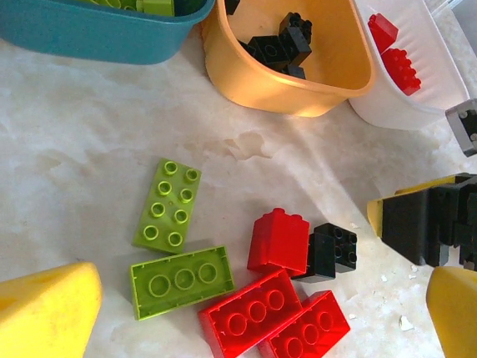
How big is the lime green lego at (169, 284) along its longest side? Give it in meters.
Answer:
Somewhere around 0.062m.
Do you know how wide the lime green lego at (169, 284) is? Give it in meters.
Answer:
Close to 0.031m.
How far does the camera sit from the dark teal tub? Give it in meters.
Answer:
Roughly 0.196m from the viewpoint.
